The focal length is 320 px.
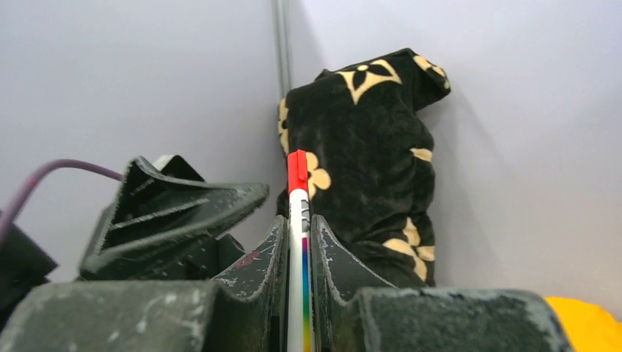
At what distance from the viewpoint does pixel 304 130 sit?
68.6cm

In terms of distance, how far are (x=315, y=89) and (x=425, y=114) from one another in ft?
0.857

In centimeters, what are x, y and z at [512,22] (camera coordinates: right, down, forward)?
(38.3, -29.7, 59.7)

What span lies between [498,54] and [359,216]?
1.394ft

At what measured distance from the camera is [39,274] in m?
0.201

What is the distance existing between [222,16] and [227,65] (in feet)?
0.359

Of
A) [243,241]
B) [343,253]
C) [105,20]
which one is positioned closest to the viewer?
[343,253]

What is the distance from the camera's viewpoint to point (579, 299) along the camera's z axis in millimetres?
613

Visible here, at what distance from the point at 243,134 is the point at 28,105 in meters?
0.421

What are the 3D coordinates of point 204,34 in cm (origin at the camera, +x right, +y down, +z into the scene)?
(-23.7, -31.7, 69.7)

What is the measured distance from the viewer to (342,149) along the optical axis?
0.624 m

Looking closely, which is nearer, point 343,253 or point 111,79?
point 343,253

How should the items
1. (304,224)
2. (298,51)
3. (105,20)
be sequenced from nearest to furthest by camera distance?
(304,224), (105,20), (298,51)

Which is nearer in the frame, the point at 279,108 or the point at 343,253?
the point at 343,253

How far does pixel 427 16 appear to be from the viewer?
0.686 m

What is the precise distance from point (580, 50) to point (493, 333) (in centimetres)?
72.5

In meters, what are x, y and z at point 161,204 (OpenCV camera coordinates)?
(-0.087, 0.016, 0.183)

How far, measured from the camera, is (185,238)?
0.476 ft

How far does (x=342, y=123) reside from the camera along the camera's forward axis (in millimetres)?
633

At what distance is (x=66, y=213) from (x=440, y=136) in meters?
0.748

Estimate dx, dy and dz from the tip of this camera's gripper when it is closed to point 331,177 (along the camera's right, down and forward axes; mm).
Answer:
(42, -21, 465)

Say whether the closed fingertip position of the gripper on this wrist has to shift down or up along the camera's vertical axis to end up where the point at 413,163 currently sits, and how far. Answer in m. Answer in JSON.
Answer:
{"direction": "up", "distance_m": 0.049}

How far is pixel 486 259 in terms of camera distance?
706 mm

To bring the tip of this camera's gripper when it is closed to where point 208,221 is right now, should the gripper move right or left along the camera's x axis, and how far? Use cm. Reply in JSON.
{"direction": "left", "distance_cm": 4.4}

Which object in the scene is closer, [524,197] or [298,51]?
[524,197]

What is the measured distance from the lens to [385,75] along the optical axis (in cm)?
62.4

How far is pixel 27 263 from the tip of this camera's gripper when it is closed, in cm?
18.4
